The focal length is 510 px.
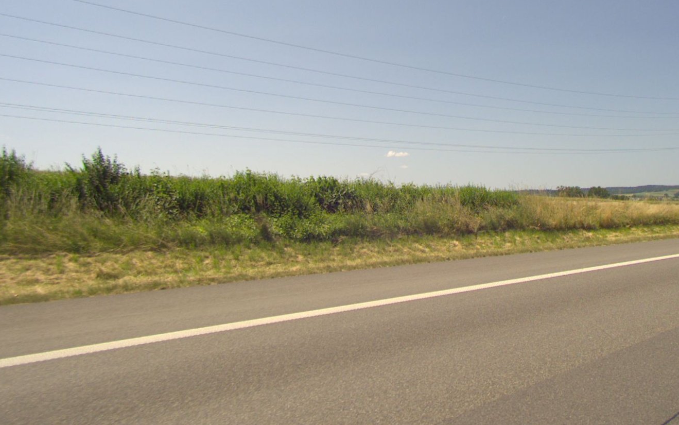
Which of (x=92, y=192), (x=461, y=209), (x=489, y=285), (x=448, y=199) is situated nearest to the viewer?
(x=489, y=285)

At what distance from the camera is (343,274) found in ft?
36.8

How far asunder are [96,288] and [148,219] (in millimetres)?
4598

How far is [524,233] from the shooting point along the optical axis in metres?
21.2

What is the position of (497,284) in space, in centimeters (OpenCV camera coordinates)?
(301, 131, 953)

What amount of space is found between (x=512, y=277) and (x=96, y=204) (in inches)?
410

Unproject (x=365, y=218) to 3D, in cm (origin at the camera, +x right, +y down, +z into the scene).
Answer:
(92, 20, 1770)

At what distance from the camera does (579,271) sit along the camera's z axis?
11.3 m

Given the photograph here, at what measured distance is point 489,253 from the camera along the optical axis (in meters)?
15.4

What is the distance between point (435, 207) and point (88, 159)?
11876mm

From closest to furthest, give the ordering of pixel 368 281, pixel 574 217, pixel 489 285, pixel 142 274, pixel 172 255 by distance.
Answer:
1. pixel 489 285
2. pixel 368 281
3. pixel 142 274
4. pixel 172 255
5. pixel 574 217

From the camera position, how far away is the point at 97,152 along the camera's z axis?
566 inches

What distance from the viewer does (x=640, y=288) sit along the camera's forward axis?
875 cm

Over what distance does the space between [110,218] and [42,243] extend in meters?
1.87

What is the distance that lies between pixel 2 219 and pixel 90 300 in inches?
190

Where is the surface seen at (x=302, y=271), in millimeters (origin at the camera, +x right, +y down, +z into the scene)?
(-804, 1262, 11602)

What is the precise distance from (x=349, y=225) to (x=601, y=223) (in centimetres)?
1620

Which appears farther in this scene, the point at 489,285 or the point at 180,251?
the point at 180,251

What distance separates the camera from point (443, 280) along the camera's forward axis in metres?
10.2

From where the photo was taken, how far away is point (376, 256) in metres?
15.3

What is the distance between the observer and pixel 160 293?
29.6ft

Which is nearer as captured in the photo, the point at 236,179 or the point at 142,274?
the point at 142,274
